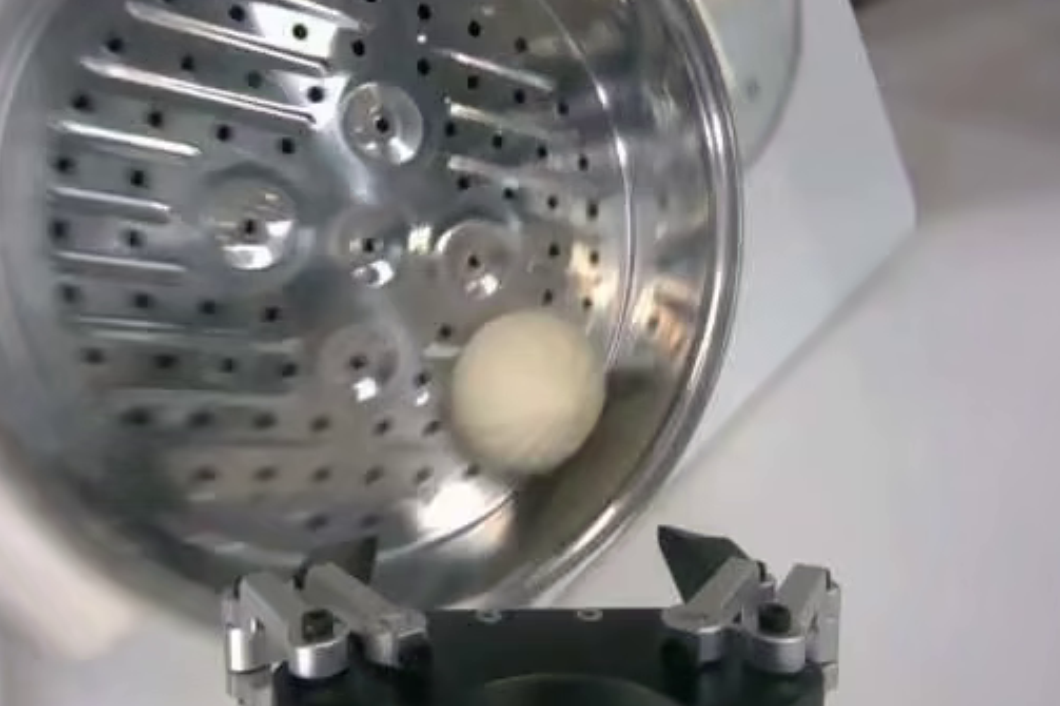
- the baozi at (527, 390) width (real): 0.07 m
